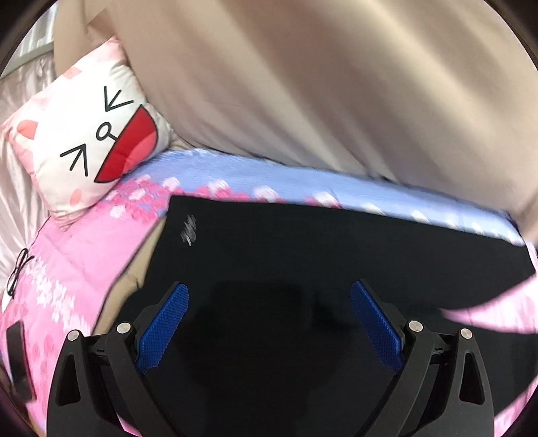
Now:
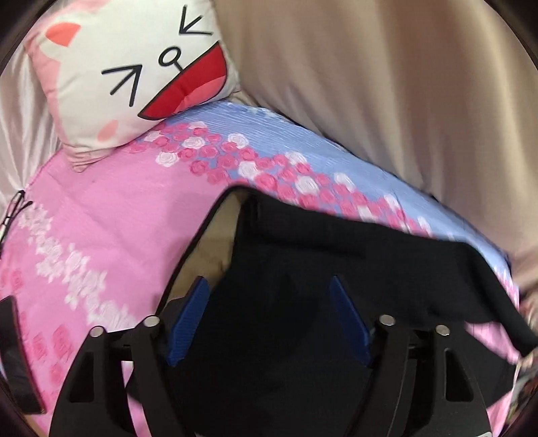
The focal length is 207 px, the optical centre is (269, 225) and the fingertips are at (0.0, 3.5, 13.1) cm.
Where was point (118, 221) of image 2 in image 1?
[84, 261]
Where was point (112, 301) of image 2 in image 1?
[76, 314]
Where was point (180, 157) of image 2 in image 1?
[126, 208]
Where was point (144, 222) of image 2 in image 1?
[99, 260]
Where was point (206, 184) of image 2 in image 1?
[141, 226]
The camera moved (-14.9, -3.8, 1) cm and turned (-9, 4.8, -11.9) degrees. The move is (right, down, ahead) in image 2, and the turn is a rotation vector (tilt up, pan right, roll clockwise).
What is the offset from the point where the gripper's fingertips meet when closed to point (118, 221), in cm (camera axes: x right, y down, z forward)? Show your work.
Match in image 1: (84, 261)
Lens distortion: too large to triangulate
Depth by eye ≈ 20.6 cm
Right of the camera ≈ -18.7 cm
Down from the camera ≈ -0.5 cm
Offset = (right, down, depth) - fingertips = (-18.7, -0.5, 20.6) - (0.0, 3.5, 13.1) = (-18.7, -4.0, 7.5) cm
Would the fingertips close on that exact spot? no
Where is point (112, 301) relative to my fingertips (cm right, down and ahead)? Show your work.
Match in image 1: (76, 314)
Lens distortion: too large to triangulate
Depth by eye ≈ 15.6 cm
Right of the camera ≈ -16.1 cm
Down from the camera ≈ 7.7 cm
Offset = (right, down, depth) - fingertips = (-16.1, 7.7, 15.6) - (0.0, 3.5, 13.1) = (-16.1, 4.2, 2.5) cm
Would the fingertips close on that exact spot? no
